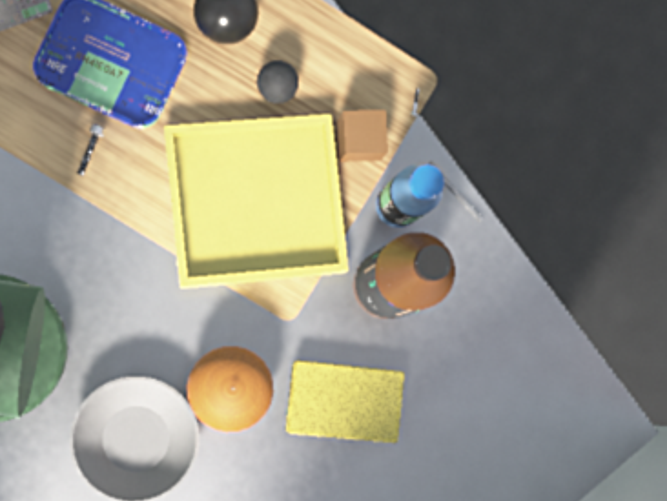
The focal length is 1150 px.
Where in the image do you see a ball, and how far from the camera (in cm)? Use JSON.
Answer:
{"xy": [226, 11], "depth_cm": 112.2}

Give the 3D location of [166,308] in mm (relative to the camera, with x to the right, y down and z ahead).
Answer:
(-164, 58, 1144)

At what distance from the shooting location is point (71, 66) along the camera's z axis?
45.51 inches

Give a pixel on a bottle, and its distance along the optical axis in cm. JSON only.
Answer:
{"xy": [405, 276], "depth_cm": 99.8}

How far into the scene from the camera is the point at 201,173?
3.810 ft

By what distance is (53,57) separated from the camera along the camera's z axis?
115.4 cm

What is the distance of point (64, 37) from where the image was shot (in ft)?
3.800

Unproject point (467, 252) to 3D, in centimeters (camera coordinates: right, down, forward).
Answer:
(13.9, 0.2, 119.4)

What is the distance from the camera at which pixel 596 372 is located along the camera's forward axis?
47.19 inches

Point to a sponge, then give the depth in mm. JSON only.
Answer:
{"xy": [345, 401], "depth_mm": 1133}

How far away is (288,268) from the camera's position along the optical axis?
1.162 m

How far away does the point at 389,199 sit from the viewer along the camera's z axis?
3.669 ft

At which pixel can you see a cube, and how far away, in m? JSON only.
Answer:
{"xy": [361, 135], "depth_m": 1.148}

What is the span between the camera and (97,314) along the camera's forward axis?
3.721 feet

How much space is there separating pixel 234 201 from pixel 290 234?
65mm
